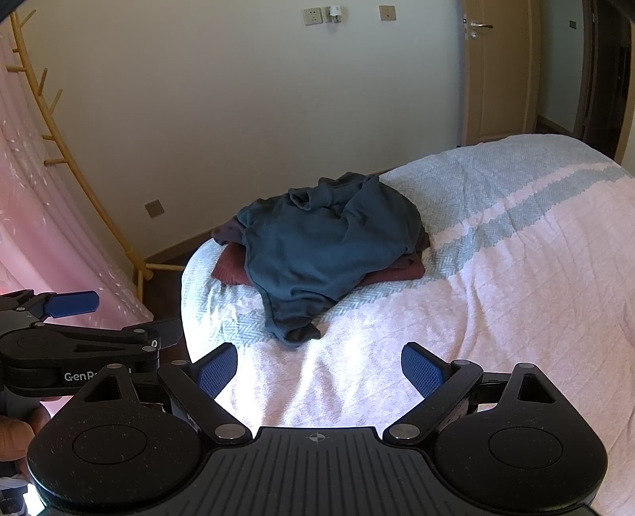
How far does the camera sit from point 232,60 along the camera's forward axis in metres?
0.885

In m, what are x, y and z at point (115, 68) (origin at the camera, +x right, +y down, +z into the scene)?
(-0.787, -0.787, 0.692)

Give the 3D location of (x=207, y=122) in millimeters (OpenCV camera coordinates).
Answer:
(-474, -630, 1038)

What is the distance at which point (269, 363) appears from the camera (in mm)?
397

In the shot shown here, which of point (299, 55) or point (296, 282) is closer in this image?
point (296, 282)

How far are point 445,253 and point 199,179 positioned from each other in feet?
3.687

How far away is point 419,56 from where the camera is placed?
1056 millimetres

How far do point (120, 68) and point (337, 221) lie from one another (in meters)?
1.087

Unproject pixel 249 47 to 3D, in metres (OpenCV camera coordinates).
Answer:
(-0.282, -0.883, 0.867)

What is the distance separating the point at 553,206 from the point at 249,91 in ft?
3.725

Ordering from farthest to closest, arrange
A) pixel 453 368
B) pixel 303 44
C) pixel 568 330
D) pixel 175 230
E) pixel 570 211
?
pixel 175 230 > pixel 303 44 > pixel 570 211 > pixel 568 330 > pixel 453 368

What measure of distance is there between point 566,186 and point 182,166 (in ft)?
4.639

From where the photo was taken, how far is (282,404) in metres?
0.368

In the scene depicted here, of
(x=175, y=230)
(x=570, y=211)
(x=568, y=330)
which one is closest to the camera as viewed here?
(x=568, y=330)

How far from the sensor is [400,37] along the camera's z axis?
97.2 cm

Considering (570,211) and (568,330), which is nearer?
(568,330)

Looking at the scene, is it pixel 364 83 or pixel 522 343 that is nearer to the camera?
pixel 522 343

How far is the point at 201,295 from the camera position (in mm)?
508

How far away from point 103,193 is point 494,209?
1482mm

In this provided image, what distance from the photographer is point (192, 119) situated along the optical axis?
3.283 feet

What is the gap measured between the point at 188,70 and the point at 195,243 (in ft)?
2.865

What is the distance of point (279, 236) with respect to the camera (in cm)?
47.2

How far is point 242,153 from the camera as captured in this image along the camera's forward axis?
3.940 feet
